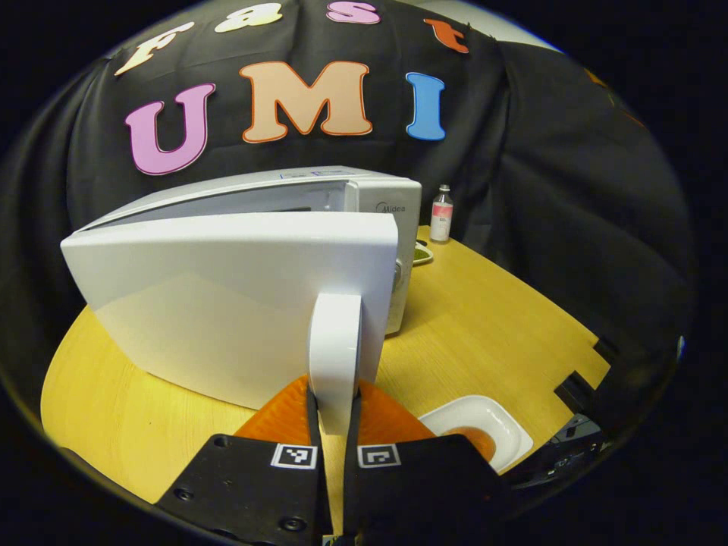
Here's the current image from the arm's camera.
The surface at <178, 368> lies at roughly 17 cm from the camera.
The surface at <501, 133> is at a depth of 68 cm.
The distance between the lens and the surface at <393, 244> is 11 cm.
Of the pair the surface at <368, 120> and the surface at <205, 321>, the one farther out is the surface at <368, 120>.
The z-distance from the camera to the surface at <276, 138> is 53 cm.
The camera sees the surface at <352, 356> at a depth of 10 cm.
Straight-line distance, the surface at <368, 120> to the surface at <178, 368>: 75 cm.
